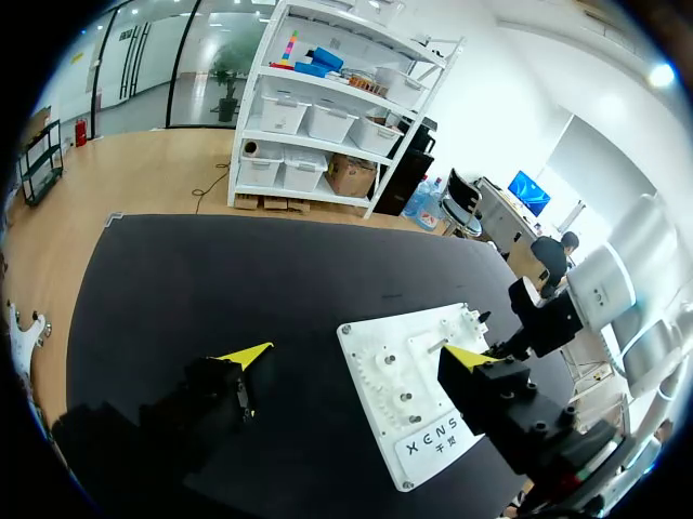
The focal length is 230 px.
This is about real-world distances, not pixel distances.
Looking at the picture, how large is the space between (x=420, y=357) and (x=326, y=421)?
0.167 metres

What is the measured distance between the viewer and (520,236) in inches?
88.66

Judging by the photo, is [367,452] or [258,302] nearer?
[367,452]

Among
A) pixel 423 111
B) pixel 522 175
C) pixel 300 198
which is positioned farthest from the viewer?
pixel 522 175

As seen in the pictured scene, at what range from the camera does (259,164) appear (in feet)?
3.928

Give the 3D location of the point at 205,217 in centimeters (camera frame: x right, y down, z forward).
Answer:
(-25.8, -7.9, 32.1)

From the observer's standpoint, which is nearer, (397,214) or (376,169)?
(376,169)

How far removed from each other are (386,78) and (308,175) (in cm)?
83.7

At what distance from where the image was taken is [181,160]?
134.6 cm

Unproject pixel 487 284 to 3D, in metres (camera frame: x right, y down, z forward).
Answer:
(0.377, 0.060, 0.579)

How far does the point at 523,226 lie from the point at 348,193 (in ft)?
7.566

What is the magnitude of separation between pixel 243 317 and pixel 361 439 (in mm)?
206

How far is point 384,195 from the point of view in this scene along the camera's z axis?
180.3 cm

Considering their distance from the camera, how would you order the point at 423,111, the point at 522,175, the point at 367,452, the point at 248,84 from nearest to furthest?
the point at 367,452 → the point at 248,84 → the point at 423,111 → the point at 522,175

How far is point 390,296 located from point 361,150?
1266 mm

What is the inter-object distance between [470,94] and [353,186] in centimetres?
167.1

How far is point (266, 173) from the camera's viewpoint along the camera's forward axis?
126.8cm

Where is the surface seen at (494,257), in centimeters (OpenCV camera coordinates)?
(51.9, -2.4, 75.1)

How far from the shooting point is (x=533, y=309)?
222 mm

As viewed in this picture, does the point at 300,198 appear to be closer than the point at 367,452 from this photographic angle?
No

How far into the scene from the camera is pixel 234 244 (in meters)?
0.318

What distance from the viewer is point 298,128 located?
44.25 inches

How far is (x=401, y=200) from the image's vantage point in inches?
73.89
